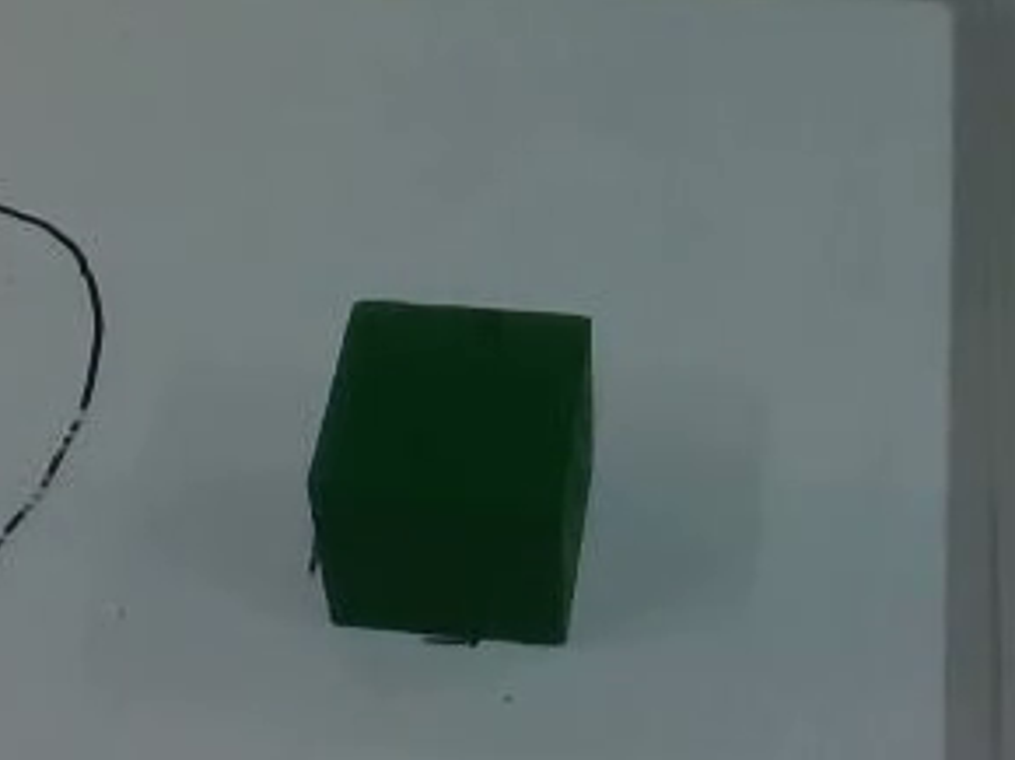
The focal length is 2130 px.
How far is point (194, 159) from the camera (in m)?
0.531
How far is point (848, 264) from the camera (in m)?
0.498
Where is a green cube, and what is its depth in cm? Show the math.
Position in the image: (449, 478)
Endpoints: (437, 637), (461, 308)
Apparent size = sqrt((461 - 437)^2 + (637 - 308)^2) = 330 px
True size: about 6.6 cm
Distance from the camera = focal length * true size / apparent size = 2130 * 6.6 / 330 = 42.6 cm
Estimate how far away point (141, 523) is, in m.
0.455
